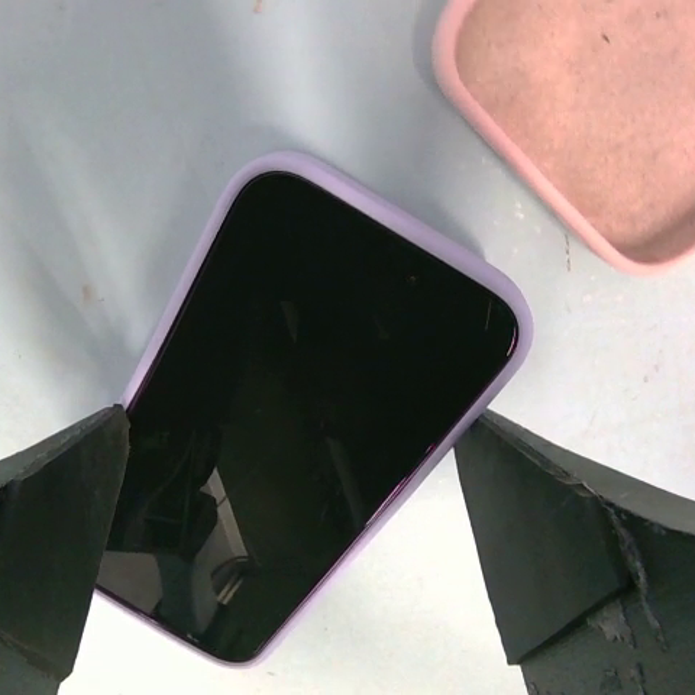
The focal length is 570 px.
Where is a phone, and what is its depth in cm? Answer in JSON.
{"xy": [314, 422], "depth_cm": 14.5}
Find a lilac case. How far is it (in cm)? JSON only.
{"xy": [506, 293], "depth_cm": 12.6}
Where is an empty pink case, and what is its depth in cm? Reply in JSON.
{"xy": [605, 116], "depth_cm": 11.8}
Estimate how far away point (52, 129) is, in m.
0.128
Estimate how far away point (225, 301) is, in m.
0.136
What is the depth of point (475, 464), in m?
0.130
